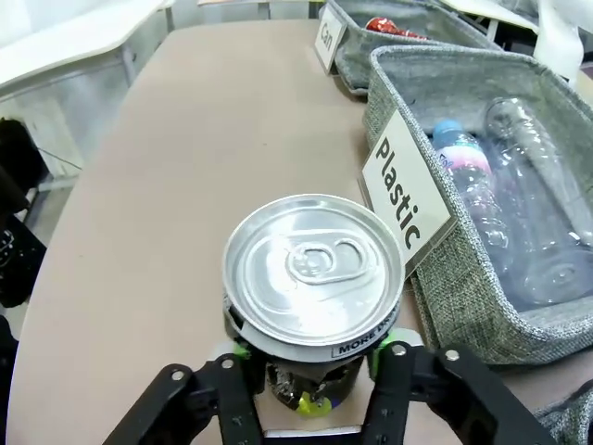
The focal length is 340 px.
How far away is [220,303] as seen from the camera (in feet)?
0.75

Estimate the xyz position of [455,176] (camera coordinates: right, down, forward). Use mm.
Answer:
(119, -38, 232)

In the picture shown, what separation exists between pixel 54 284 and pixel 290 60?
1.452 ft

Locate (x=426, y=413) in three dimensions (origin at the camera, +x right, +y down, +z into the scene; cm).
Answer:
(8.1, 11.5, 17.7)

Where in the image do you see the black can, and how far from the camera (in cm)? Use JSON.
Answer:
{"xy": [314, 279], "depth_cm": 10.9}

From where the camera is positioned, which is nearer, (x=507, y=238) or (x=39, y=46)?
(x=507, y=238)

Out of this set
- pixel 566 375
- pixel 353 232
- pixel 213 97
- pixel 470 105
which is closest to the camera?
pixel 353 232

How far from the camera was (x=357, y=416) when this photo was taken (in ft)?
0.59

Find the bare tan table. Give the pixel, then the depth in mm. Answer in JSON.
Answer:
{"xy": [186, 185], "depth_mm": 302}

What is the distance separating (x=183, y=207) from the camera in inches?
11.19

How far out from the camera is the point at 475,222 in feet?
0.66

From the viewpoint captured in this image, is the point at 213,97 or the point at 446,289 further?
the point at 213,97

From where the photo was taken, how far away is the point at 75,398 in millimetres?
174

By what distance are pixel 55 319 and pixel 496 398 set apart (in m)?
0.28

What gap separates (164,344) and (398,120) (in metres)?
0.23

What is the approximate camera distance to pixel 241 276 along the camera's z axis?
10.9 cm

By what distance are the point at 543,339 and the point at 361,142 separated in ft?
0.90

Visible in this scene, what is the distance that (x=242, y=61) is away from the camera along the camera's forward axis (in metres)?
0.48

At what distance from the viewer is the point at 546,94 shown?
28.3 centimetres
